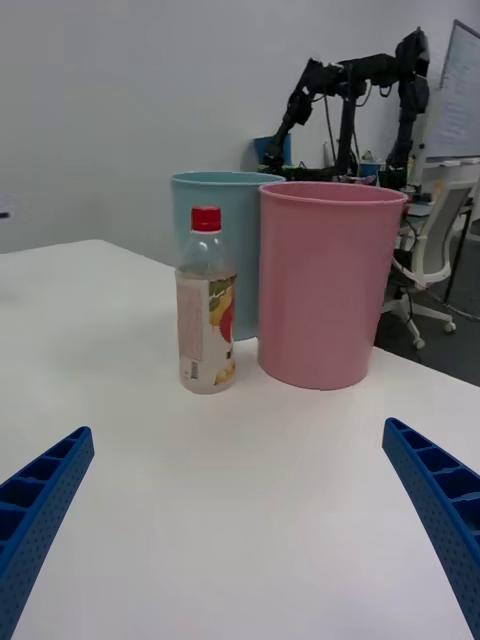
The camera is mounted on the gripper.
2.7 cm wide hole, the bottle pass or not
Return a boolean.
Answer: false
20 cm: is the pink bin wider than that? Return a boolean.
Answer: false
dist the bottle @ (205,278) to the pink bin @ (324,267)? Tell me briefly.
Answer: Just about 12.3 cm.
